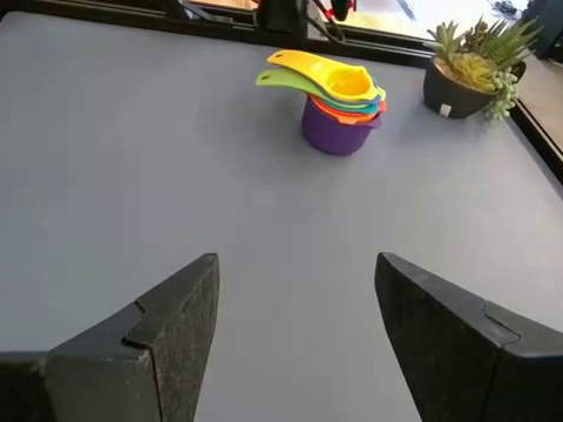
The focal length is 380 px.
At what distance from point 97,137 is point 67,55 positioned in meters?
0.167

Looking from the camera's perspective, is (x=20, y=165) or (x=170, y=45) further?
(x=170, y=45)

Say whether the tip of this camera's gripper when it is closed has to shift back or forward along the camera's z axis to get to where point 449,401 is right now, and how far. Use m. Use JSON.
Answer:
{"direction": "back", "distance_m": 0.036}

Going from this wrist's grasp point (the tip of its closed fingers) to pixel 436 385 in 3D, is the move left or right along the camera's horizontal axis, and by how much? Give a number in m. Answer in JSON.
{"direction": "right", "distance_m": 0.024}

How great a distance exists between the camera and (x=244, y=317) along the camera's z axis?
29.3cm

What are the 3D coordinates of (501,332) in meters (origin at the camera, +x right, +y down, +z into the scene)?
(0.037, 0.020, 0.064)

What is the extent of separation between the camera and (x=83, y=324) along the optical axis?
0.872 feet

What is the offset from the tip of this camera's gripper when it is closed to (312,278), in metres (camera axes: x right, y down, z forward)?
(0.018, 0.039, 0.218)

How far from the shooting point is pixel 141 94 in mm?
447

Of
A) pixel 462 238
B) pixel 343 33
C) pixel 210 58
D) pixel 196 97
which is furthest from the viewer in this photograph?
pixel 343 33

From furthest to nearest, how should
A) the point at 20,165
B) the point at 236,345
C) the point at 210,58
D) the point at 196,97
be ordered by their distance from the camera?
the point at 210,58, the point at 196,97, the point at 20,165, the point at 236,345

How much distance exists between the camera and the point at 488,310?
73 millimetres

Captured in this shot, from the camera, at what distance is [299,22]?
55.6cm

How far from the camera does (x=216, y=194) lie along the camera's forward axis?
36.8 centimetres

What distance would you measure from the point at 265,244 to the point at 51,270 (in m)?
0.172

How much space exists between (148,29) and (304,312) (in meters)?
0.474

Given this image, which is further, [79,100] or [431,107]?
[431,107]

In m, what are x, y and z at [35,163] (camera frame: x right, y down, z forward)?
(-0.231, -0.045, 0.350)

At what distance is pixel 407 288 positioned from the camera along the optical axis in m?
0.087

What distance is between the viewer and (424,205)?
1.354ft

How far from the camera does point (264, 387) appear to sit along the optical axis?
0.264 meters

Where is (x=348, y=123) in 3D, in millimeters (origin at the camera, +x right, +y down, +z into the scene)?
(68, -89, 390)

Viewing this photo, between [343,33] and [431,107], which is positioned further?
[343,33]

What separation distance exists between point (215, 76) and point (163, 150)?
0.160 m

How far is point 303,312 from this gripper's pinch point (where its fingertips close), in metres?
0.206

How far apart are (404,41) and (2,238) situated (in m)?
0.622

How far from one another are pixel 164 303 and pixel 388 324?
5.7 centimetres
